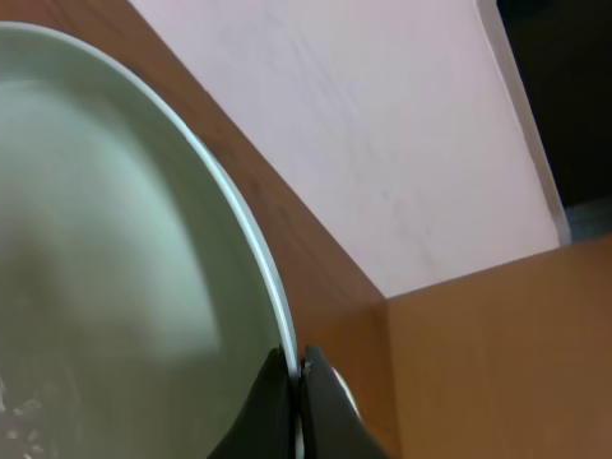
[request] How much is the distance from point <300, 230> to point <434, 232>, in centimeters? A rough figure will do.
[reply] 27
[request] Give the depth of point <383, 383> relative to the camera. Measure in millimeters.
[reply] 771
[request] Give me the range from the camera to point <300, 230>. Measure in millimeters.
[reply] 706
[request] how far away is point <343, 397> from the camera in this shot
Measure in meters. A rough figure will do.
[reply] 0.07
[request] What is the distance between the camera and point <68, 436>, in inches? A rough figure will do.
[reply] 5
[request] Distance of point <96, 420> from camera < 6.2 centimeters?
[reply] No.
